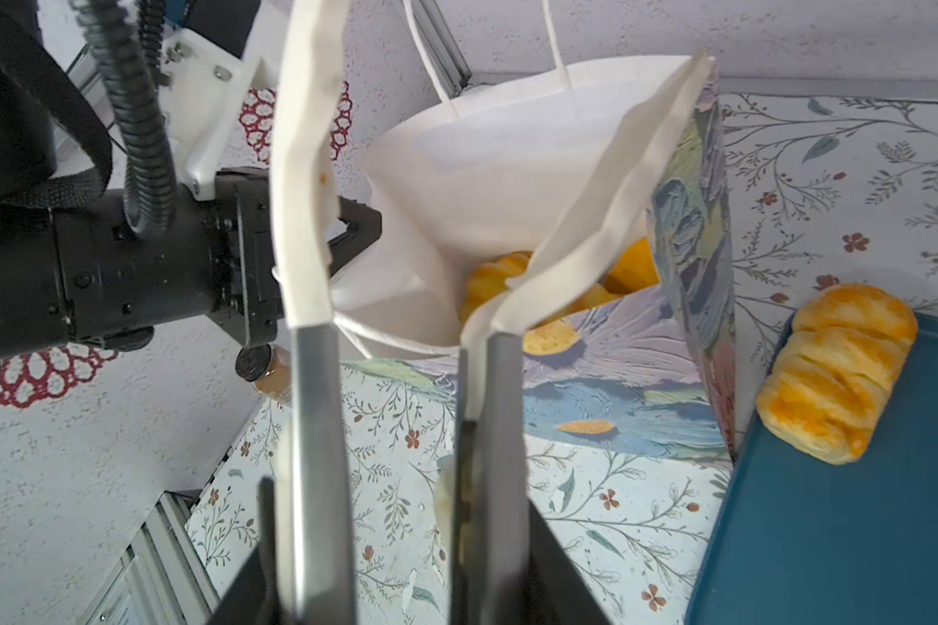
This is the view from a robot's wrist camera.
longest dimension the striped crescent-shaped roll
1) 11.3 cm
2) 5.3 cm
1) 11.3 cm
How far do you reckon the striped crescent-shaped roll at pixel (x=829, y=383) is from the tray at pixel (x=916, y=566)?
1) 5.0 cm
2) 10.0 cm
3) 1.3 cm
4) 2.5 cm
2) 10.0 cm
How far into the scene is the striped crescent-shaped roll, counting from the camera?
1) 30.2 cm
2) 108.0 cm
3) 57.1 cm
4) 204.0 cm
1) 30.2 cm
